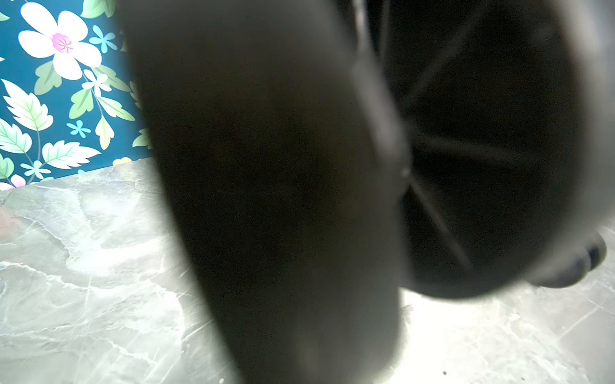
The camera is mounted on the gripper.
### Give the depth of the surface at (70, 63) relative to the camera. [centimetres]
It's 33.7 centimetres away.

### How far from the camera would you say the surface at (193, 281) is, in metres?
Somewhere near 0.222 metres.

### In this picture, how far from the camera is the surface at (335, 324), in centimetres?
Estimated at 6.6 centimetres.

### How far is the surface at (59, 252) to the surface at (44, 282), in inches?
About 1.6 inches, straight-line.

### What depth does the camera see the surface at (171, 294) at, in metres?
Around 0.212 metres.

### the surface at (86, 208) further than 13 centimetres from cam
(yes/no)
yes

